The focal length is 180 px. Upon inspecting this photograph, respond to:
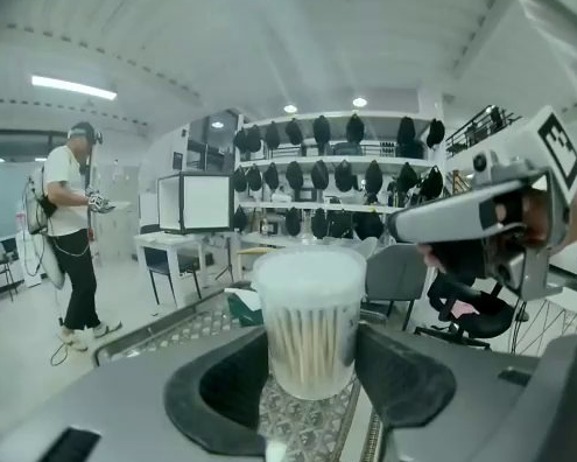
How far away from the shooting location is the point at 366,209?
1.40m

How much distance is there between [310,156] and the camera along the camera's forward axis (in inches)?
59.98

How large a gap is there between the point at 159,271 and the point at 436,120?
110.18 inches

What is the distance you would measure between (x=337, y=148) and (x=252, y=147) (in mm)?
854

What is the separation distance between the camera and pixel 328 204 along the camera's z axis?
153.1 centimetres

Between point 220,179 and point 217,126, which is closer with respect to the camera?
point 220,179

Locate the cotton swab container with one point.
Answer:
(307, 337)

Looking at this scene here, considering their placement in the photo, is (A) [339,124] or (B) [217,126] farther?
(B) [217,126]

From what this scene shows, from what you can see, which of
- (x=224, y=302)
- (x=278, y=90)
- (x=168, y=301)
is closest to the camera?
(x=224, y=302)

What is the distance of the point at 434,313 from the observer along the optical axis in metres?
1.32

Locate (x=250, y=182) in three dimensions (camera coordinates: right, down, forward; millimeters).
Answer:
(-390, -487, 1748)

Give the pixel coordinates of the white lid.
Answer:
[307, 270]

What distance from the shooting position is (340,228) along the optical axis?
1467 millimetres

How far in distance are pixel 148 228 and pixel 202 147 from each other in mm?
4547

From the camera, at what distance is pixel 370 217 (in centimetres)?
136.8

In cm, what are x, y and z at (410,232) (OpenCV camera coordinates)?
(8.8, 0.0, 11.0)

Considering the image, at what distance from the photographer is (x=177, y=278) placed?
1.18 meters

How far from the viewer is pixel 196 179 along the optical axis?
1.25m

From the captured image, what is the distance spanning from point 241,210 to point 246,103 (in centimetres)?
219.5
